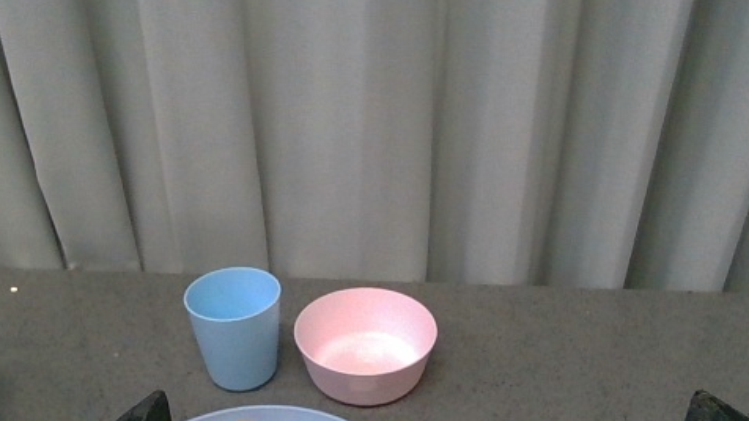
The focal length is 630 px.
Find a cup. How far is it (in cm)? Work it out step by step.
Position in the image: (232, 305)
Edges: (232, 267), (232, 390)
Span in pixels = 390 - 267 = 123 px
Actual span ≈ 10.4 cm
Distance from the camera = focal length · actual span / span in pixels = 630 · 10.4 / 123 = 53.3 cm
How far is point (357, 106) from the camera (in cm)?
57.9
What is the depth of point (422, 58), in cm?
57.0
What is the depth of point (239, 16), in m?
0.550
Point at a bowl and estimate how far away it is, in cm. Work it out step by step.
Position in the image: (365, 338)
Edges: (298, 346), (431, 346)
Span in pixels = 431 - 298 = 133 px
Actual span ≈ 11.5 cm
Distance from the camera = focal length · actual span / span in pixels = 630 · 11.5 / 133 = 54.5 cm
